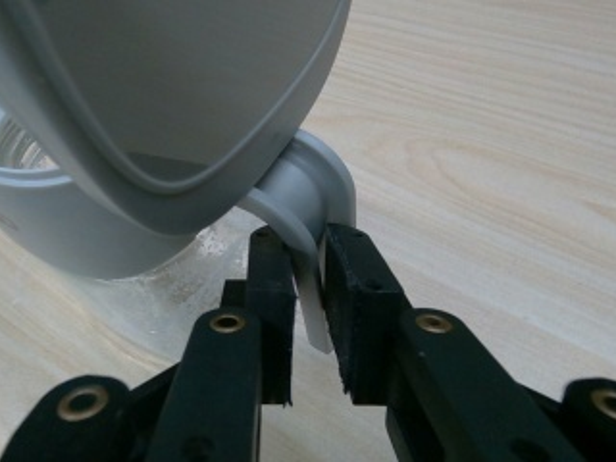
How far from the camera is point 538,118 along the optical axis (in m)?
0.229

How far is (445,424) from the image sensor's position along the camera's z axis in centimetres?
5.4

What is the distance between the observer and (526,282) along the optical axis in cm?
17.4

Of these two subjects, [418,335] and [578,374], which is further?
[578,374]

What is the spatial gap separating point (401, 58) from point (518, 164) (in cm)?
10.2

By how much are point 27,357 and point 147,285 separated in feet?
0.176

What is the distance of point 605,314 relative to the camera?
16.5 cm

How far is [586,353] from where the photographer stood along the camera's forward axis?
15.7 centimetres

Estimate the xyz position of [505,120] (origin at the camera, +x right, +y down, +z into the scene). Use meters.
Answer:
(0.103, -0.058, 0.229)

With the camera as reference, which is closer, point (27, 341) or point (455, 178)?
point (27, 341)

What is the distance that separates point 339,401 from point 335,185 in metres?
0.082

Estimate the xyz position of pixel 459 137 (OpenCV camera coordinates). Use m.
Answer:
(0.077, -0.048, 0.222)

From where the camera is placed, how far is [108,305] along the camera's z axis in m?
0.170

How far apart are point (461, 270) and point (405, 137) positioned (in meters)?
0.081

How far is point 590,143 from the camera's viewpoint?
217 millimetres

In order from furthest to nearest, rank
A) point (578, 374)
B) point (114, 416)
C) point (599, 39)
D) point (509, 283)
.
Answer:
1. point (599, 39)
2. point (509, 283)
3. point (578, 374)
4. point (114, 416)

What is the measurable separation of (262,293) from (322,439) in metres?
0.089

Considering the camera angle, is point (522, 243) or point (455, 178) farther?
point (455, 178)

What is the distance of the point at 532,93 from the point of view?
0.791 ft

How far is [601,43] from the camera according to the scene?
0.265m

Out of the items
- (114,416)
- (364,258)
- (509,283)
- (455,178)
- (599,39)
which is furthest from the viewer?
(599,39)

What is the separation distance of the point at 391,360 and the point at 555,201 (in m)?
0.158

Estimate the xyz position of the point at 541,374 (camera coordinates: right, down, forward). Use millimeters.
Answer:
(81, 50, 153)
